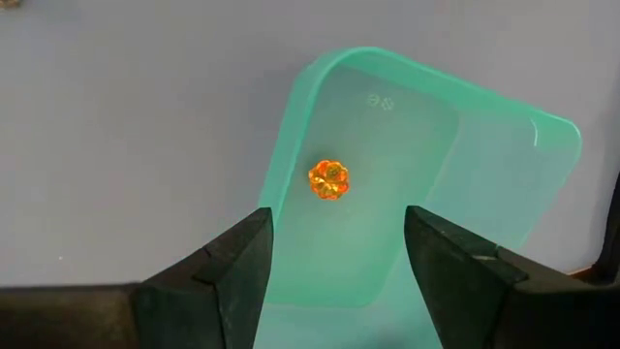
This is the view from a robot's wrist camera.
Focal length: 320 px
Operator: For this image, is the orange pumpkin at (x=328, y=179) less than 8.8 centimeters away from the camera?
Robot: no
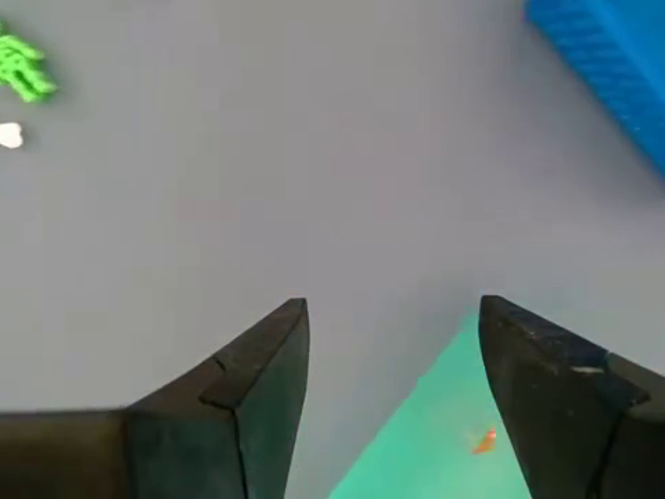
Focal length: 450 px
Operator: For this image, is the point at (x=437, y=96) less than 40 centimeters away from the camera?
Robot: yes
